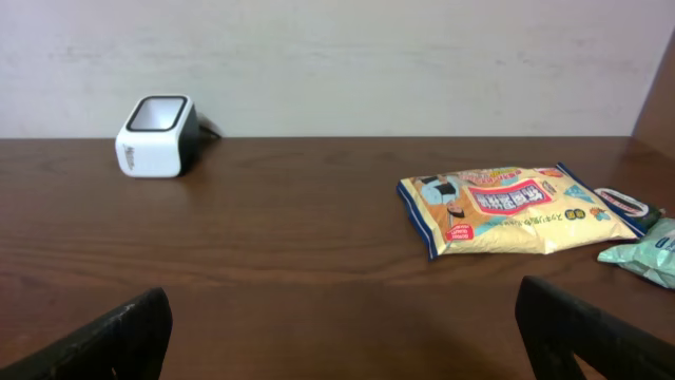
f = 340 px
> Any idea how far pixel (393, 310) is from pixel (667, 228)? Answer in mm. No need to be exact. Number only.
286
> Any idea how far pixel (317, 263) is from pixel (147, 268)? Answer in mm. No need to be exact. Number only.
170
> Any idea how far pixel (224, 67) is from pixel (635, 178)? Answer in mm. No need to be exact. Number only.
637
